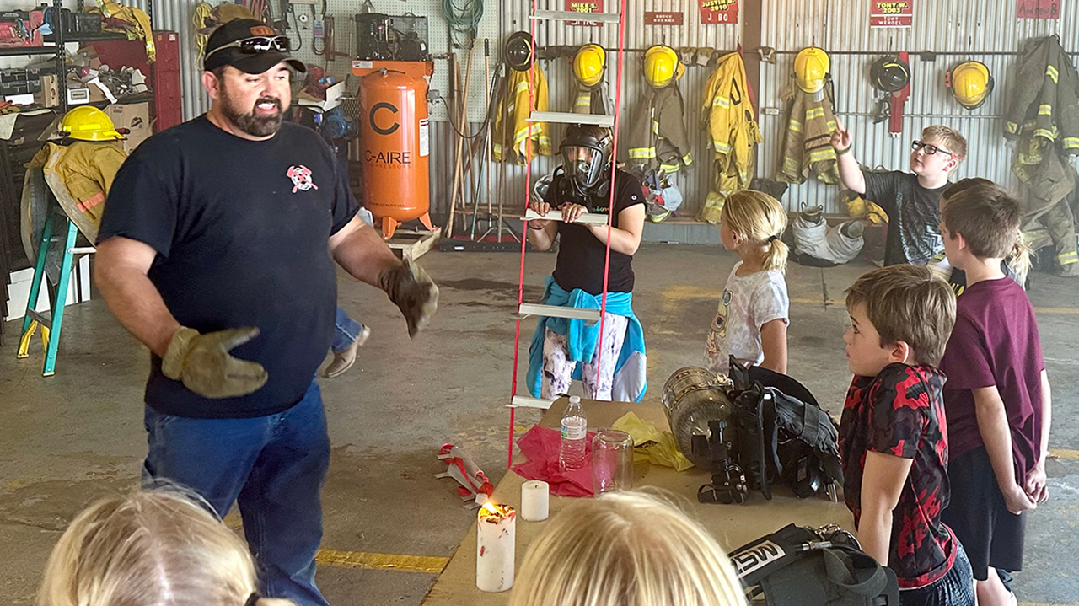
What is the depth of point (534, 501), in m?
3.154
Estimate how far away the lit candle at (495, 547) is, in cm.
279.3
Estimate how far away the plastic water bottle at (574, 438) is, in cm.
344.7
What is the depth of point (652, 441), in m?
3.641
